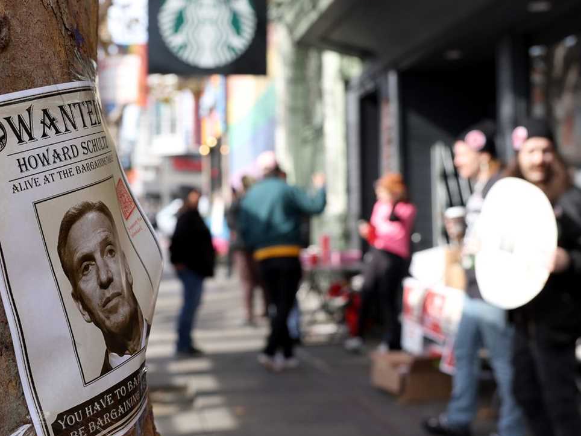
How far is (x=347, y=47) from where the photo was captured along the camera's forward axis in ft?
41.0

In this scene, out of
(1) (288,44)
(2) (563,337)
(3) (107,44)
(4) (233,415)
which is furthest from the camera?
(1) (288,44)

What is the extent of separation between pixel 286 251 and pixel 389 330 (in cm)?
136

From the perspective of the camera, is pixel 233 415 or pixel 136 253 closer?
pixel 136 253

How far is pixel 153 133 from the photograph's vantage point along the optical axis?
60195 millimetres

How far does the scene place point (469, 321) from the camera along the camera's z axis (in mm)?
5399

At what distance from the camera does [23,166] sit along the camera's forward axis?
124 cm

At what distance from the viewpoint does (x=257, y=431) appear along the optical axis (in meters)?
5.74

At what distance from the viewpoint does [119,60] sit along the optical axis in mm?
9621

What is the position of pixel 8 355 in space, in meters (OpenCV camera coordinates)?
(-0.42, 0.20, 1.22)

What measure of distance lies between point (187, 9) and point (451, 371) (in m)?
4.59

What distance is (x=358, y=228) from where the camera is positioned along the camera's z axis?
13.0 metres

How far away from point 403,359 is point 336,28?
6.10m

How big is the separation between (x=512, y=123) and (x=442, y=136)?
8.70 feet

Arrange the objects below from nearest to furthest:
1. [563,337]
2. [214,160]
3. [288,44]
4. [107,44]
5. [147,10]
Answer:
[563,337] < [147,10] < [107,44] < [288,44] < [214,160]

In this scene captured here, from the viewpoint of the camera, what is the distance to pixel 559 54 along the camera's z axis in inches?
336

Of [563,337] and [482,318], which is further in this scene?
[482,318]

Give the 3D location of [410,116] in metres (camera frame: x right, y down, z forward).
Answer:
(1.66, -1.40, 11.51)

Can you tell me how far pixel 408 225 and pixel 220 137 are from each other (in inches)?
806

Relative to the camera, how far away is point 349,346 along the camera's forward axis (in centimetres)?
912

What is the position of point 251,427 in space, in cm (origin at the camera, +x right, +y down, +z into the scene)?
(-28, 148, 586)

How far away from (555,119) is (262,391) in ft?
13.6

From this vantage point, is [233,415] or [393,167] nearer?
[233,415]
